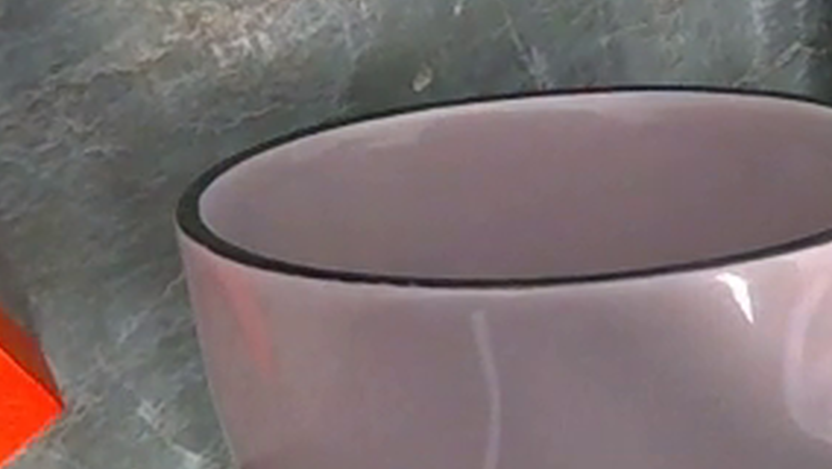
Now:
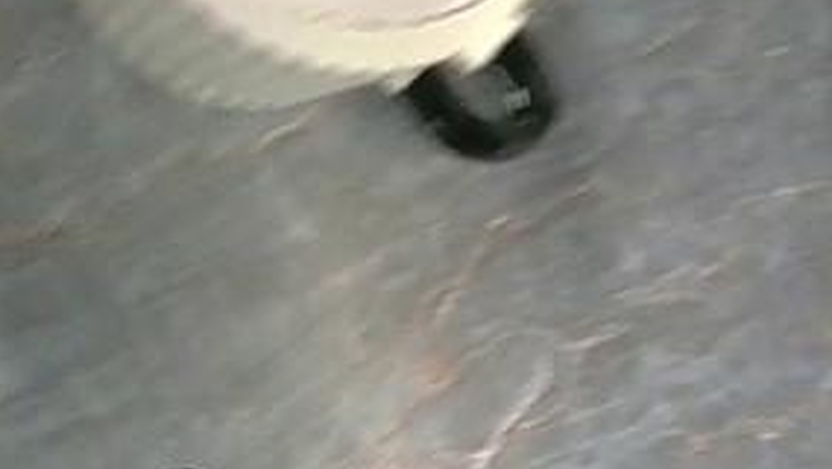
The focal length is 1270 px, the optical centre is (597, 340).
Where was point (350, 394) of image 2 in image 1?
out of view
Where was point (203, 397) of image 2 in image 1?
out of view
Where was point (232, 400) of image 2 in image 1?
out of view
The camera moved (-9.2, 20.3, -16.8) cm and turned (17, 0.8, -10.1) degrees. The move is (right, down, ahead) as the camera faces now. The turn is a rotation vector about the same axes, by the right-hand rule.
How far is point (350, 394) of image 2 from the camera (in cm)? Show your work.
Match in image 1: out of view, so can't triangulate
Depth by eye ≈ 31.9 cm
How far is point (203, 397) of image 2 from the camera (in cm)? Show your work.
Match in image 1: out of view, so can't triangulate
Depth by eye ≈ 30.2 cm
